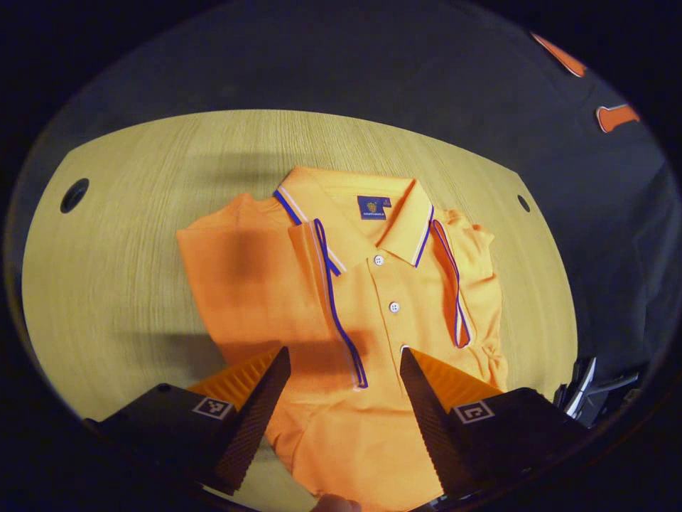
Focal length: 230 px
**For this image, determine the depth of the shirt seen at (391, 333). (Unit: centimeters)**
18.0

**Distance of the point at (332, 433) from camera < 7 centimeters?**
no

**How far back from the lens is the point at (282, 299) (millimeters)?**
161

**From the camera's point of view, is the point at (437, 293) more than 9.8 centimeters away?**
yes

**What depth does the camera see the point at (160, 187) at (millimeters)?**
165

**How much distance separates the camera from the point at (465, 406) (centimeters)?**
6.1

